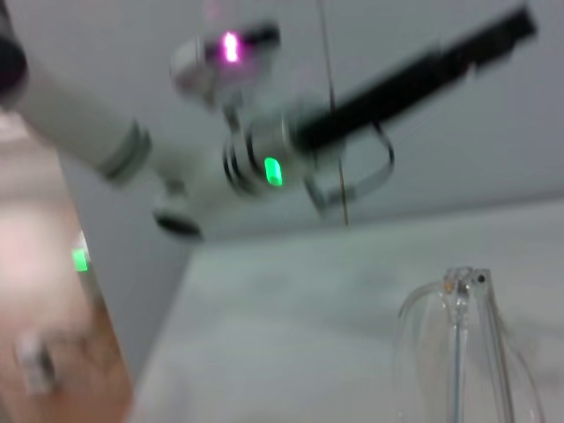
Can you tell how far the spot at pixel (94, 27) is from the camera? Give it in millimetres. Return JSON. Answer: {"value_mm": 668}
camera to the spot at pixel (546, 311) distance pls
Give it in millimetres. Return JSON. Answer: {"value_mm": 487}
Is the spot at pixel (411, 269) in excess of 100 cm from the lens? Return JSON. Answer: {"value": false}
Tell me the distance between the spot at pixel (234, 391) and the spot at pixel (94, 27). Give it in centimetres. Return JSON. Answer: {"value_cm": 48.4}
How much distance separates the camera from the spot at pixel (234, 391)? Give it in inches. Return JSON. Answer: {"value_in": 17.0}
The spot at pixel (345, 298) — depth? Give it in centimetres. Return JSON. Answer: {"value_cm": 54.6}
